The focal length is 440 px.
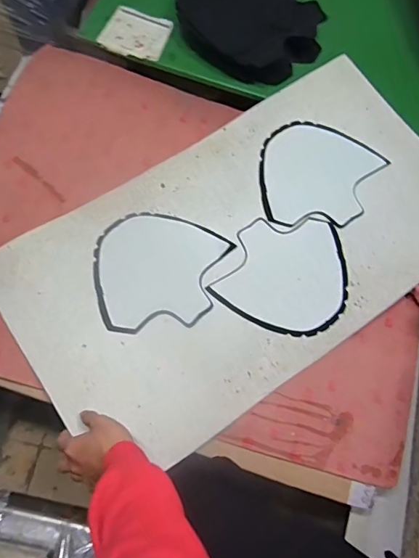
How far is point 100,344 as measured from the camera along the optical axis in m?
0.639

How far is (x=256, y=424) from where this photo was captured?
637mm

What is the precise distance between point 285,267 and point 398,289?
18.0cm

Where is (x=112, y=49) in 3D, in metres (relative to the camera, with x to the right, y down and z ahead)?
(-0.171, -0.408, 0.778)

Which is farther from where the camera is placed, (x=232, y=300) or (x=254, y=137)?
(x=254, y=137)

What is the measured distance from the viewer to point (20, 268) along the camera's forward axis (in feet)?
2.186

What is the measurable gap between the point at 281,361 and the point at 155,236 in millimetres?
276

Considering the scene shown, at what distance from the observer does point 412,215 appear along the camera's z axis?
2.274 feet

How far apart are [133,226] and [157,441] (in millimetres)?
327

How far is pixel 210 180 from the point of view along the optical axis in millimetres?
732

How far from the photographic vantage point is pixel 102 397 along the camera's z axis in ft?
2.009

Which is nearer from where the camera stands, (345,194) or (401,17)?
(345,194)

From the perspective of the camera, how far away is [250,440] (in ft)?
2.066

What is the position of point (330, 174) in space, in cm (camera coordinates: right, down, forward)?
(20.6, -17.7, 72.2)

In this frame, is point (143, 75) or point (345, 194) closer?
point (345, 194)

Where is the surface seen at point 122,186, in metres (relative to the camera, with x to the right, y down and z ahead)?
(-0.144, -0.157, 0.740)

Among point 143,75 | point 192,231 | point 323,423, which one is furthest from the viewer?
point 143,75

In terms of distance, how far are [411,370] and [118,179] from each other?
563 millimetres

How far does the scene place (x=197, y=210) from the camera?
71.5cm

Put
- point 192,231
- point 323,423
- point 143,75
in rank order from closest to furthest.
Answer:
point 323,423 → point 192,231 → point 143,75

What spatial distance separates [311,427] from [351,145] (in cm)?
47.0

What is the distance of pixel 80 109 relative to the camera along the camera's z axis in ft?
2.461

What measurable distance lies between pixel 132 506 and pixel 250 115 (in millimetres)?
618
